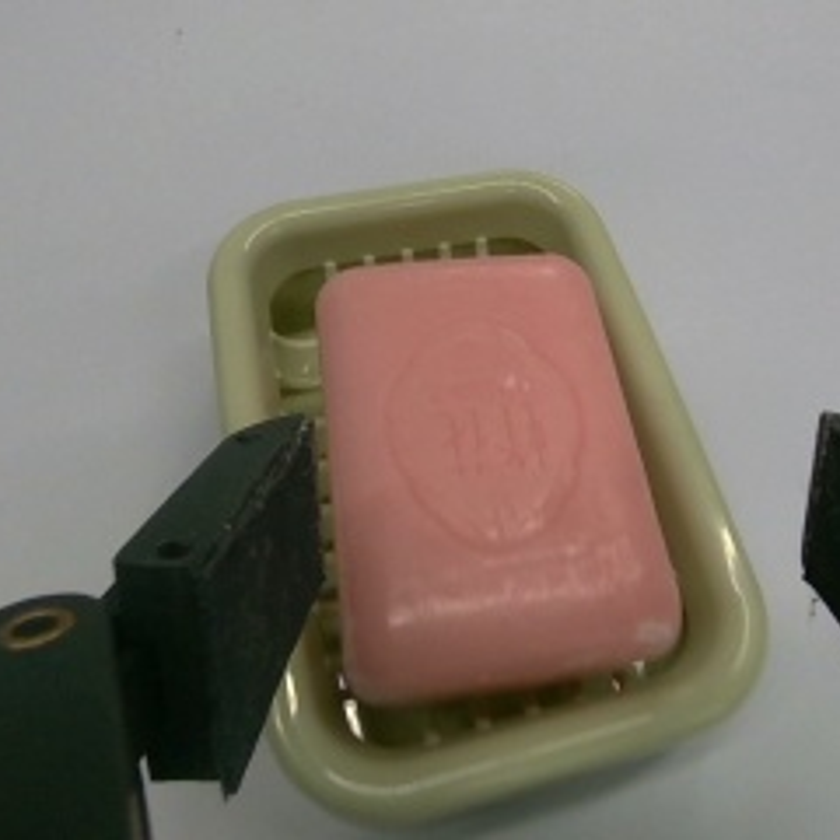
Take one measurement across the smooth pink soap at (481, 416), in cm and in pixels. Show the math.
Actual size ≈ 7.8 cm
Endpoints: (460, 259), (519, 686)
Size in the image = √((519 - 460)² + (686 - 259)²) = 431 px
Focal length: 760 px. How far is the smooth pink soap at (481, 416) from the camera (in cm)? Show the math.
Distance from the camera = focal length × actual size / size in the image = 760 × 7.8 / 431 = 13.8 cm
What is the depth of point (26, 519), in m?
0.160
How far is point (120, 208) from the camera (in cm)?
20.1
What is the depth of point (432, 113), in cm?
22.5
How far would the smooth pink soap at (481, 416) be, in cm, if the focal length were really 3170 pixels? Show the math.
Distance from the camera = focal length × actual size / size in the image = 3170 × 7.8 / 431 = 57.4 cm
